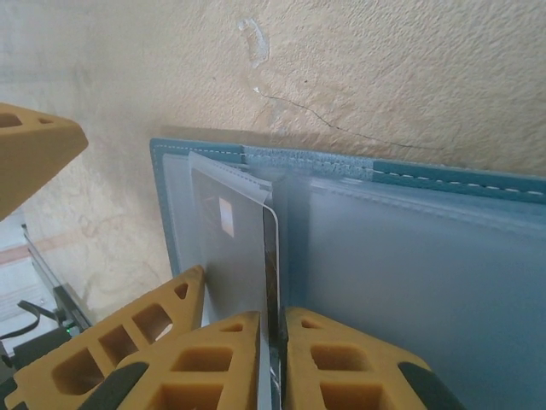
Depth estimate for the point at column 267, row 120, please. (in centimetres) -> 9.9 cm
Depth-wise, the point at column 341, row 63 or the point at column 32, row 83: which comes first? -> the point at column 341, row 63
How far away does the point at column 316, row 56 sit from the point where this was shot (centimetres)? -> 8.2 cm
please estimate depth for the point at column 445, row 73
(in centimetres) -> 6.3 cm
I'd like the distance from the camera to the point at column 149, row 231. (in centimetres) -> 18.3 cm
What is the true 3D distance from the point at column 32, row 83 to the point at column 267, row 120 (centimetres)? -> 28.4 cm
